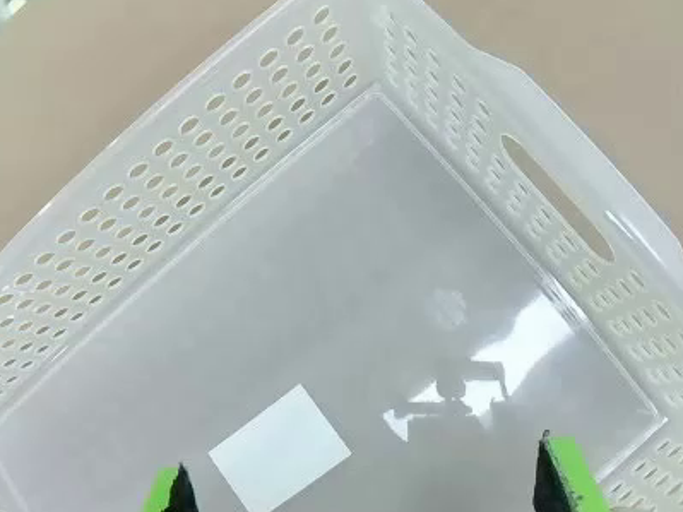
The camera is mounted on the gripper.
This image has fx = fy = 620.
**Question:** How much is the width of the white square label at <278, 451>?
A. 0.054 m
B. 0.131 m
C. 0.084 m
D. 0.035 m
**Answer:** D

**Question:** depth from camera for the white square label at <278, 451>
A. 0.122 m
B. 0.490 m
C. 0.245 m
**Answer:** C

